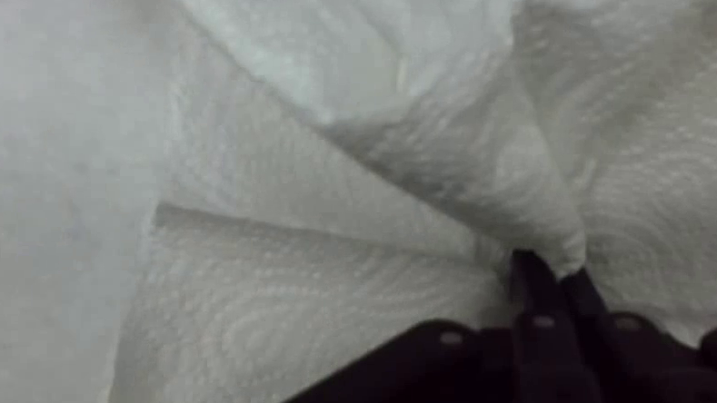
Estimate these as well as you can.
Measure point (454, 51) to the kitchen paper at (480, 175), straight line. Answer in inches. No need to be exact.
1 in.

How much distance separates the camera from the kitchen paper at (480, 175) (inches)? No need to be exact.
6 in.

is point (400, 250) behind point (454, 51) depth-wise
Yes.

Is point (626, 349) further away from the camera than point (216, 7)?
No.

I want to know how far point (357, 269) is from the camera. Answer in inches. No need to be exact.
6 in.

